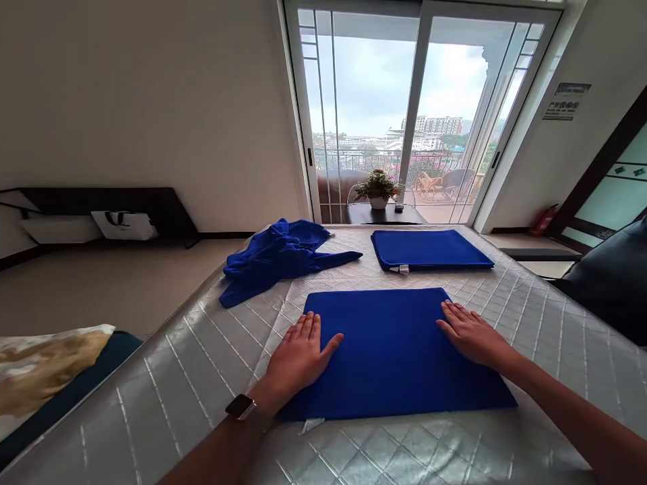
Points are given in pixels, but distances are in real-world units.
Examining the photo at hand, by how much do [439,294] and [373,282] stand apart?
16.7 centimetres

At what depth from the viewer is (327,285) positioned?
0.565 metres

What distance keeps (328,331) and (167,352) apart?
0.938 feet

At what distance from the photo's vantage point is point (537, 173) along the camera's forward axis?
1.588 m

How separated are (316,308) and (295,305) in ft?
0.194

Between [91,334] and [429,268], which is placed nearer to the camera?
[429,268]

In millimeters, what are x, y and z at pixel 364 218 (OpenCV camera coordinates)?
(240, -187, 1226)

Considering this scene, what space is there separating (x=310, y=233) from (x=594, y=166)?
2.597 metres

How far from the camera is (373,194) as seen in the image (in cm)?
109.8

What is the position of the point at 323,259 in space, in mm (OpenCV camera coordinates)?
(3, 67, 666)

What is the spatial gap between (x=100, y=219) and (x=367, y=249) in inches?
107.23

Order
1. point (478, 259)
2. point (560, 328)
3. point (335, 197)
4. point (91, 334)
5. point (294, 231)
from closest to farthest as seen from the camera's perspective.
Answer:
1. point (560, 328)
2. point (478, 259)
3. point (294, 231)
4. point (91, 334)
5. point (335, 197)

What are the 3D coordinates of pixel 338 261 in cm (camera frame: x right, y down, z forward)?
(4.7, 7.6, 66.2)

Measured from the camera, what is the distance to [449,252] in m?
0.624

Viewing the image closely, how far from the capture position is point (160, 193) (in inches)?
84.44

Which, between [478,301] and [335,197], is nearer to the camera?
[478,301]

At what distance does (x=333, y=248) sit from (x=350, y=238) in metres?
0.109

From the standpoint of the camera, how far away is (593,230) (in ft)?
5.462

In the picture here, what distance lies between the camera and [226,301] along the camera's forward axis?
21.84 inches

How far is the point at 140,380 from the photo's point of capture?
15.99 inches

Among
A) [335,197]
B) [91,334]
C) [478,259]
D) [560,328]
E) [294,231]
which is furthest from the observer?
[335,197]

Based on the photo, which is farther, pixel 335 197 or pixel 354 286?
pixel 335 197

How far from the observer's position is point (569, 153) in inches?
56.44
